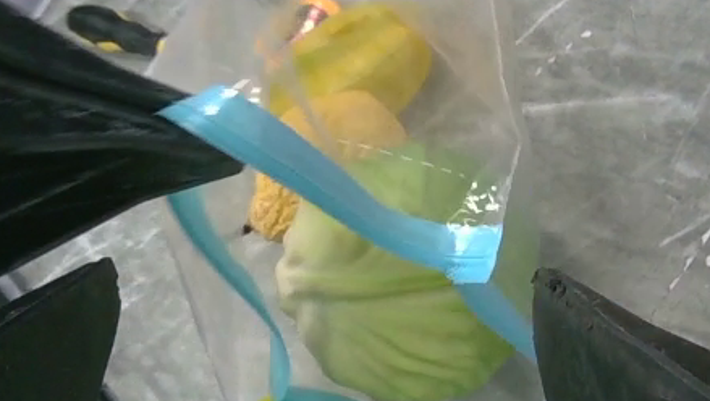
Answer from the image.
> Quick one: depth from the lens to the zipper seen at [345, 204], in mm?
173
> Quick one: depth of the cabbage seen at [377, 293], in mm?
243
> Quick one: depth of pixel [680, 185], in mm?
314
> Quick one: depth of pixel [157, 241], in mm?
446
